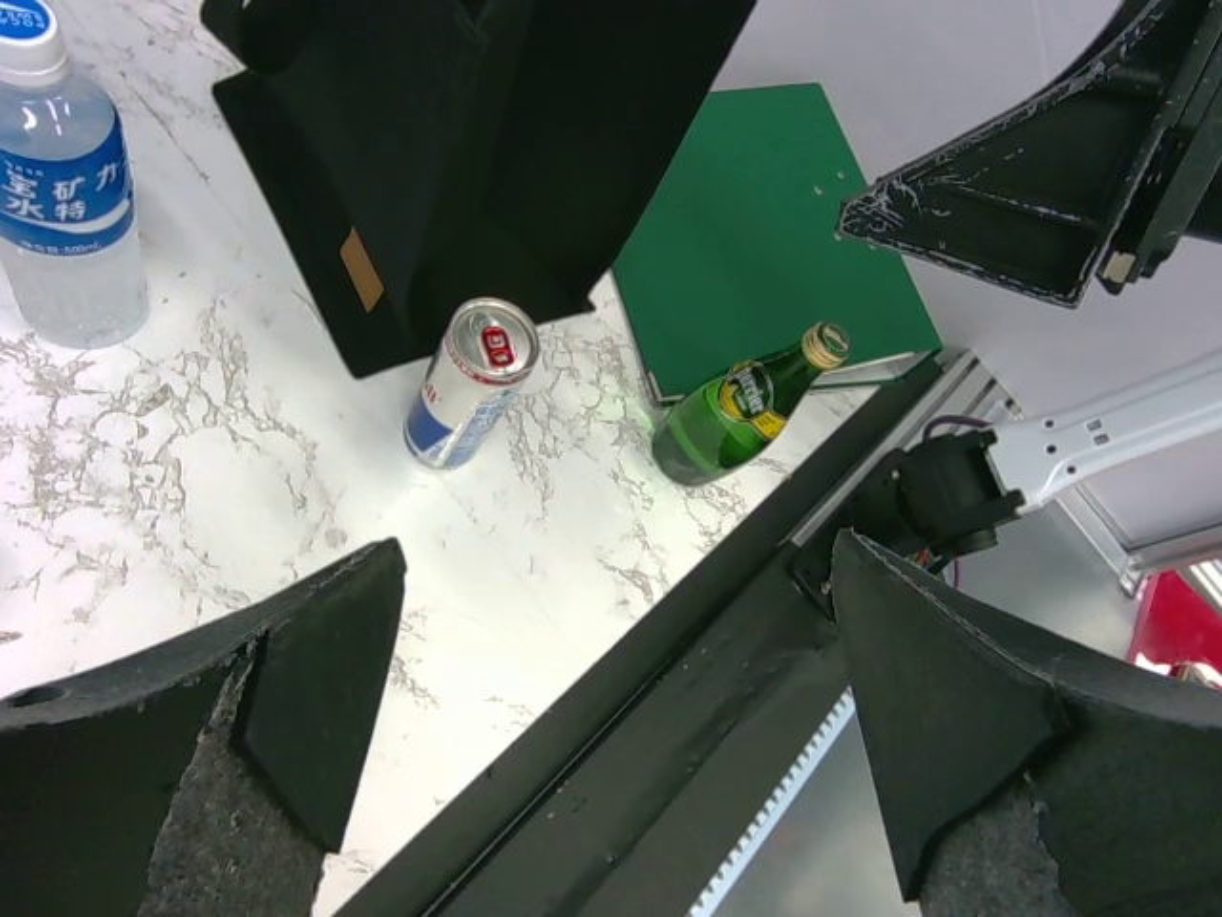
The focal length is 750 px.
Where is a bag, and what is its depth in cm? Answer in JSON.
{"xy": [447, 151], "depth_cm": 35.4}
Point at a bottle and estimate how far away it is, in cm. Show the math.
Location: (728, 421)
Edge pixels: (732, 366), (775, 436)
Size in the image = √((775 - 732)² + (436 - 366)²) = 82 px
True size ≈ 5.6 cm
Distance = focal length · true size / size in the image = 750 · 5.6 / 82 = 51.2 cm
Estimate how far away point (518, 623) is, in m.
0.49
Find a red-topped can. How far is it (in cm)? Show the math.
Location: (485, 358)
Edge pixels: (430, 364), (508, 403)
Size in the image = √((508 - 430)² + (403 - 364)²) = 87 px
True size ≈ 4.9 cm
Distance = focal length · true size / size in the image = 750 · 4.9 / 87 = 42.2 cm
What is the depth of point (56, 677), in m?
0.38
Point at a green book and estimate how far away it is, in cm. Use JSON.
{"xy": [736, 258], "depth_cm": 67.2}
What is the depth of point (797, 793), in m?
0.53
